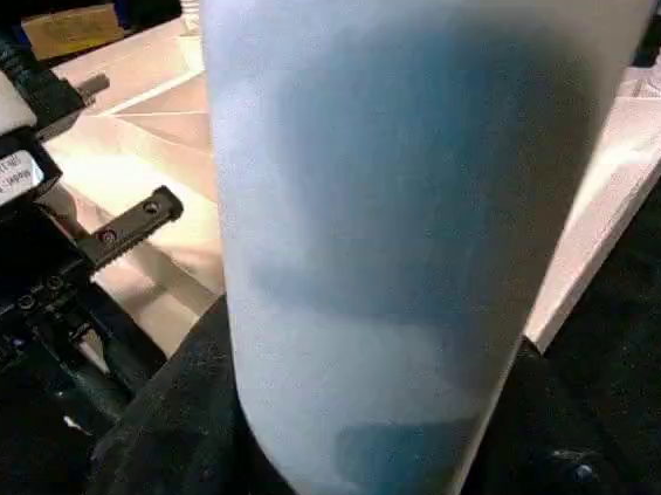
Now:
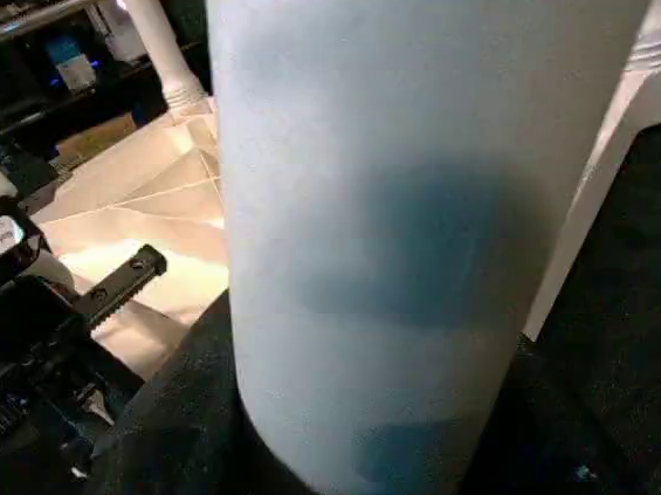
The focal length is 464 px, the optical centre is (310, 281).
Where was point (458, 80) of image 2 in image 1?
out of view
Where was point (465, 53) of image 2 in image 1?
out of view
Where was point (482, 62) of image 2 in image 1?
out of view
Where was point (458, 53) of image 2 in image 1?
out of view
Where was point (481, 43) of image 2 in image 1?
out of view
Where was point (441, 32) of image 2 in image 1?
out of view
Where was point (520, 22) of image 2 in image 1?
out of view
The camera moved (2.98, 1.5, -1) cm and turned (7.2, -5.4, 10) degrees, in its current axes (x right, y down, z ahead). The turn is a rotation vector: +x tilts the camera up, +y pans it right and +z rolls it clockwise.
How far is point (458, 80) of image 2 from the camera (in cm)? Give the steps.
In image 1: out of view, so can't triangulate
Depth ≈ 3.9 cm
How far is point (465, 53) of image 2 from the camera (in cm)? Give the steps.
In image 1: out of view, so can't triangulate
Depth ≈ 3.8 cm
